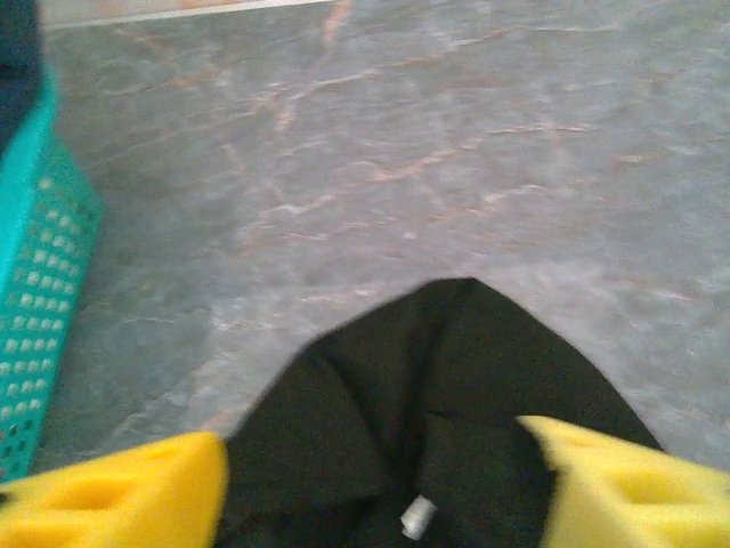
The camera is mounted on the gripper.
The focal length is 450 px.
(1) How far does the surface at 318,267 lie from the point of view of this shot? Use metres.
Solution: The surface at 318,267 is at a depth of 0.267 m.
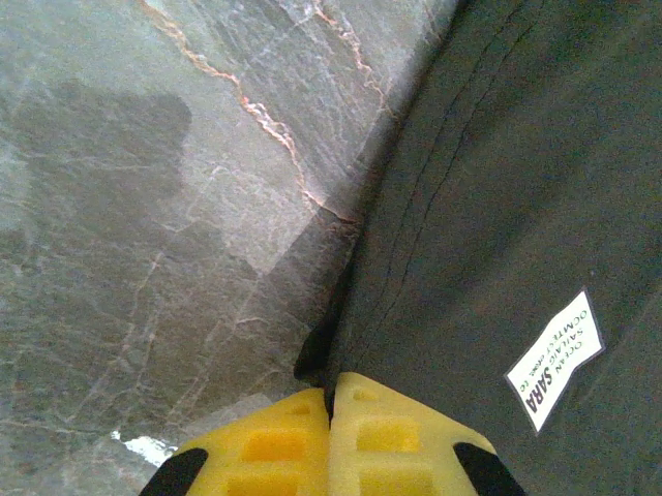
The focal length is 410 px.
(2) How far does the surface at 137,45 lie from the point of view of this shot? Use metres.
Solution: The surface at 137,45 is at a depth of 0.074 m.
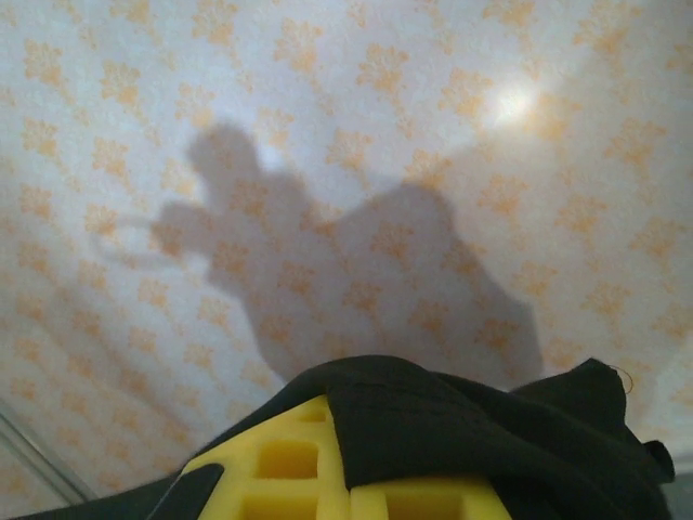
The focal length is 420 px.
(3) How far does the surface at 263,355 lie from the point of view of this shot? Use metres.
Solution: The surface at 263,355 is at a depth of 0.643 m.
